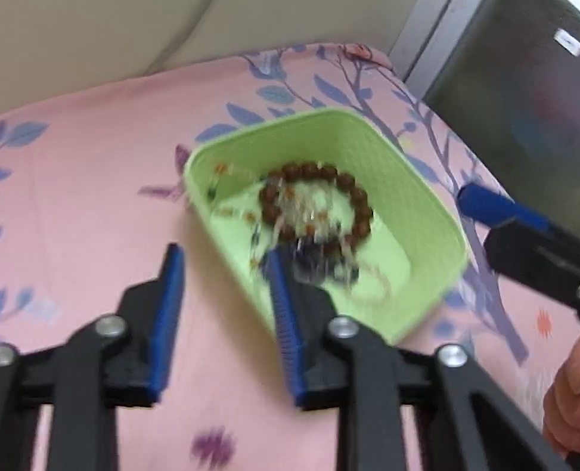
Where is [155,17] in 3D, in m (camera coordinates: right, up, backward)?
(-0.114, 0.191, -0.265)

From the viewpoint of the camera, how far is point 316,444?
0.714 feet

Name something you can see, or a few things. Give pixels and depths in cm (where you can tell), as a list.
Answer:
- pink bedsheet (77,165): 25.9 cm
- brown wooden-bead bracelet (359,205)
- light green plastic basket (427,205): 29.0 cm

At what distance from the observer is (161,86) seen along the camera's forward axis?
32.2cm

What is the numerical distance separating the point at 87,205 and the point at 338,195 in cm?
20.7

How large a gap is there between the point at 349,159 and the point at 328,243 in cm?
9.2

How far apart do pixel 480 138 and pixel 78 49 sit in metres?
0.566

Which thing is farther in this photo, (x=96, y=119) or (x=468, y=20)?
(x=468, y=20)

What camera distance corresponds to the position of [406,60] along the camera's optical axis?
535 millimetres

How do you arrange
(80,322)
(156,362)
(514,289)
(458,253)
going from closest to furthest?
(156,362) → (80,322) → (458,253) → (514,289)

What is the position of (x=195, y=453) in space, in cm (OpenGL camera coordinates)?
(-5.0, -13.7, -19.2)

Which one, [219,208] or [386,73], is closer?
[219,208]

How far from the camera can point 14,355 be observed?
2.39 inches

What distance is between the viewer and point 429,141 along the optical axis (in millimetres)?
420

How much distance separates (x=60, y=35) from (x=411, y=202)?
0.326m

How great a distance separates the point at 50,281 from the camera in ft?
0.688

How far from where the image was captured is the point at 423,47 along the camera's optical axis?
0.504 m

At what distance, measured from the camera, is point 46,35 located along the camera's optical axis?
21.3 cm
